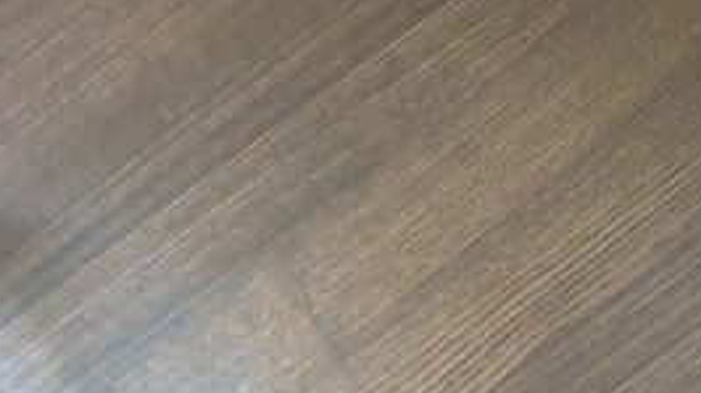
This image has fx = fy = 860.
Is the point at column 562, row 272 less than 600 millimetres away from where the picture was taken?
yes
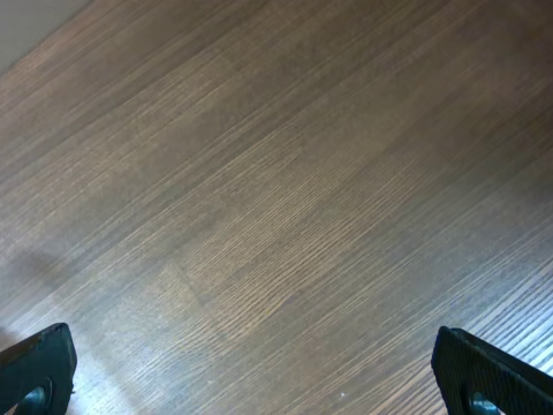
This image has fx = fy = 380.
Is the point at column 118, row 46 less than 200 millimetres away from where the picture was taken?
no
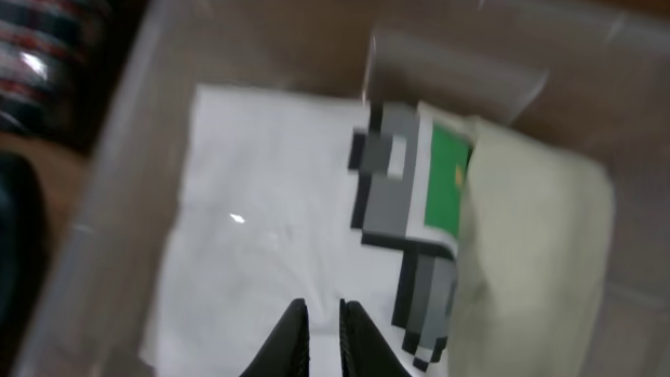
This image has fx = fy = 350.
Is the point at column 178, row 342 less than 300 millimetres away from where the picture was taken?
yes
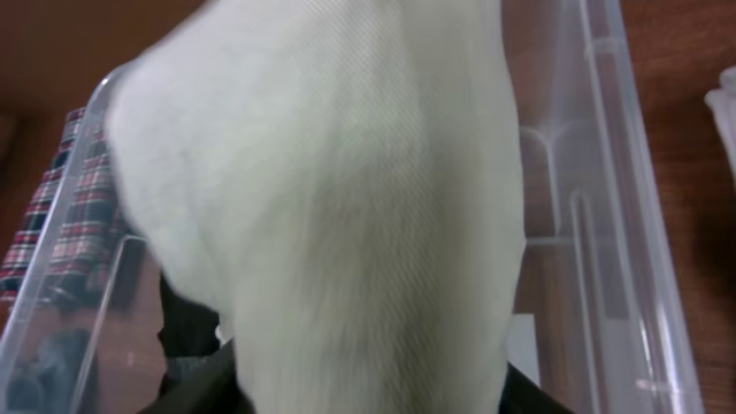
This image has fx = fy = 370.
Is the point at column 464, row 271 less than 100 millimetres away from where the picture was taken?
yes
